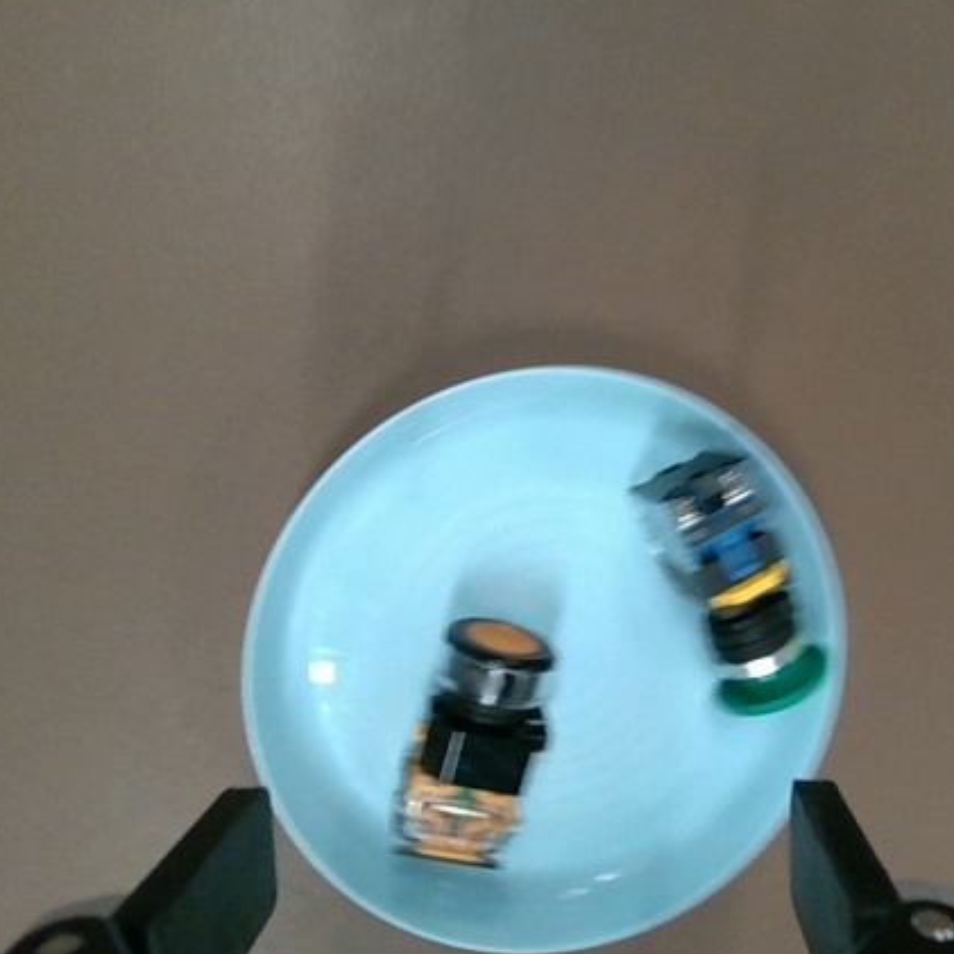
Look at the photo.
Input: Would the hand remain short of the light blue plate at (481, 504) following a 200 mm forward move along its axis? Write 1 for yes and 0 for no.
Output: 0
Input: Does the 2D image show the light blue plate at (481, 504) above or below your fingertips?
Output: above
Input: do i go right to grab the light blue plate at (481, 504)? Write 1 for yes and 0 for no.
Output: 0
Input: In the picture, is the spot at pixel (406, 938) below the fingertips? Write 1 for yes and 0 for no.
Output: 1
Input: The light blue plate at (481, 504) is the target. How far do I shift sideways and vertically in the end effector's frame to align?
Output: left by 24 mm, then up by 42 mm
